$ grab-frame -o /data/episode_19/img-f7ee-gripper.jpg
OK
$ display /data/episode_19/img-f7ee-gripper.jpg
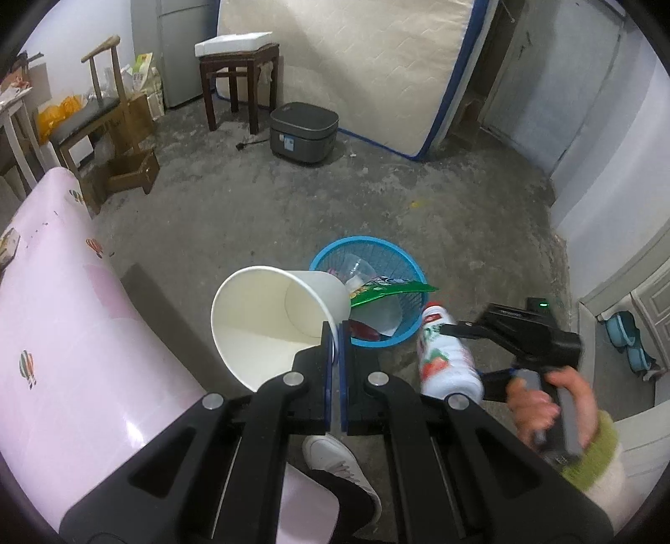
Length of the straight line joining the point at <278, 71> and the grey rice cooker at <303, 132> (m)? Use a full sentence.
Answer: The grey rice cooker at <303, 132> lies at a distance from the point at <278, 71> of about 0.630 meters.
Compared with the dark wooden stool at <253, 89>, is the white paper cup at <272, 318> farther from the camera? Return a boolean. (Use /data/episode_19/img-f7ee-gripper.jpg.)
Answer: false
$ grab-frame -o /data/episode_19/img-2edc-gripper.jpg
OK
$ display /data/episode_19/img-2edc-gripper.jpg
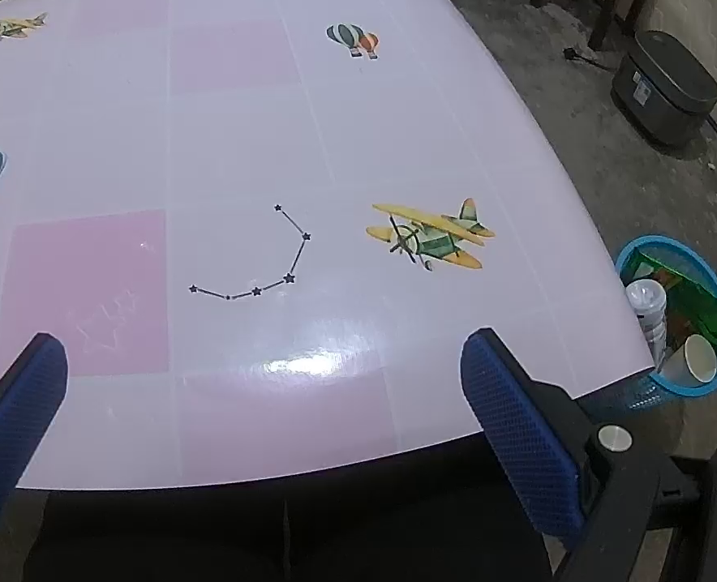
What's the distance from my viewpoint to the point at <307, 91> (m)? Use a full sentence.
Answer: The point at <307, 91> appears at a camera distance of 0.327 meters.
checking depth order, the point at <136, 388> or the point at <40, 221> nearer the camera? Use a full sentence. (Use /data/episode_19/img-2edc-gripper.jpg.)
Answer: Of the point at <40, 221> and the point at <136, 388>, the one nearer the lens is the point at <136, 388>.
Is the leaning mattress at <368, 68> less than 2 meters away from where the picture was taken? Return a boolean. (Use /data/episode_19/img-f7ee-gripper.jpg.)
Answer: true
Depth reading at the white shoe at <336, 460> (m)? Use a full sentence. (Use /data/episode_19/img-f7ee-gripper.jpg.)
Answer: Looking through the camera, the white shoe at <336, 460> is about 0.447 meters away.
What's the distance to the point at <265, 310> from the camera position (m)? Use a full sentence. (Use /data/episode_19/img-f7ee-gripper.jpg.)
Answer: The point at <265, 310> sits 0.153 meters from the camera.
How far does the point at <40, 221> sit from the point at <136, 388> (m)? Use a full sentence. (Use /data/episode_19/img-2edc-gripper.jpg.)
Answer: The distance separating the point at <136, 388> and the point at <40, 221> is roughly 0.123 meters.
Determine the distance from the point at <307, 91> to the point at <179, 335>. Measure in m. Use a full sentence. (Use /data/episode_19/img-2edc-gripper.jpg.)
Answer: The segment joining the point at <307, 91> and the point at <179, 335> has a length of 0.196 meters.
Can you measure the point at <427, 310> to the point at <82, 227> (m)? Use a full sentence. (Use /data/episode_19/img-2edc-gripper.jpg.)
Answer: The Euclidean distance from the point at <427, 310> to the point at <82, 227> measures 0.194 meters.
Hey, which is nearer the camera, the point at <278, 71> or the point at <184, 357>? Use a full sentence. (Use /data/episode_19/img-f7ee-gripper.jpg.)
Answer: Depth-wise, of the point at <278, 71> and the point at <184, 357>, the nearer is the point at <184, 357>.
